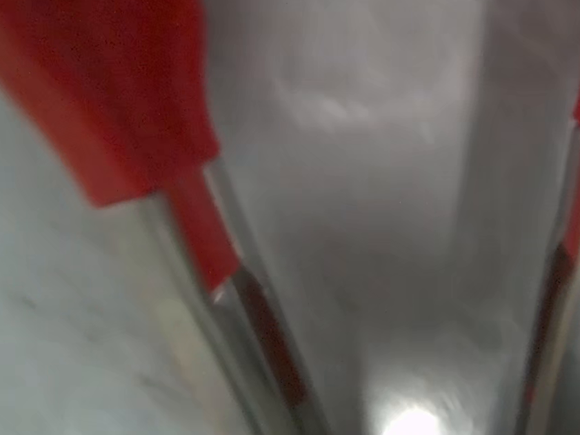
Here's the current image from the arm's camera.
Taking the point at (399,105) as the closer one, how much farther is the point at (54,385) (millimetres)?
roughly 30 millimetres
Camera distance of the point at (441,66) (millimetres)?
roughly 63 millimetres
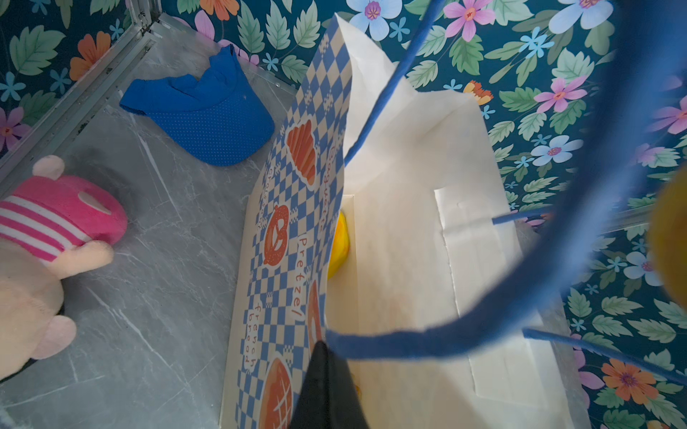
Taking the point at (306,206) as the closer one, how much farther is the point at (268,230) (millimetres)?
roughly 48 millimetres
Camera distance of the point at (254,162) (millimetres)?
roughly 404 millimetres
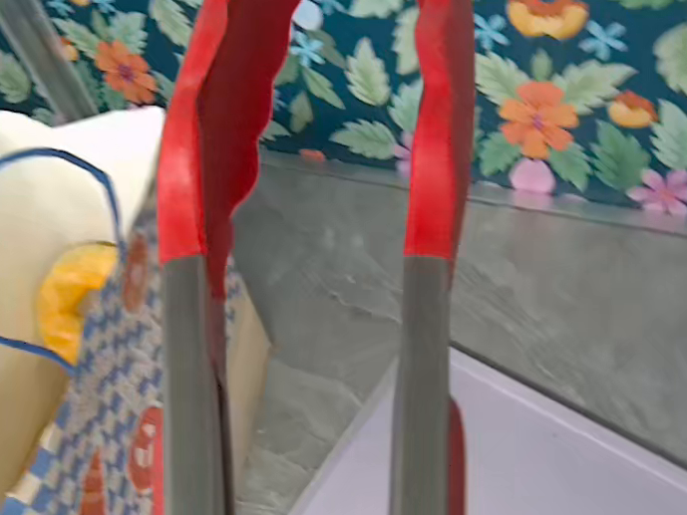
Taking the point at (544,412) as the closer one, how much farther is the point at (359,201) (millimetres)?
roughly 180 millimetres
Camera distance of the point at (538,19) (millimetres)?
roughly 582 millimetres
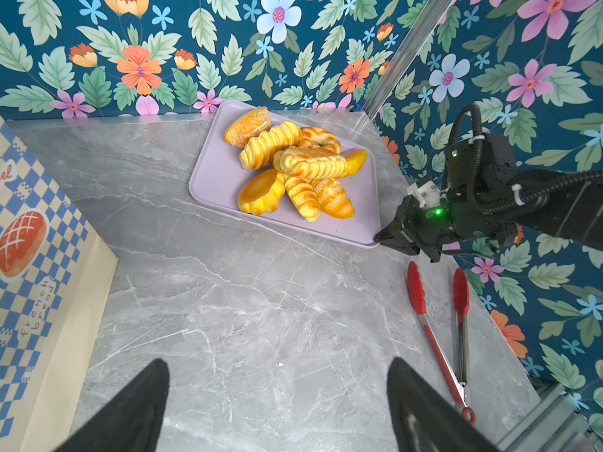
Taking the point at (78,365) as the closer one, how much farther is the point at (92,49) (millimetres)?
roughly 103 millimetres
Camera distance of the point at (114,37) (millimetres)?
roughly 382 millimetres
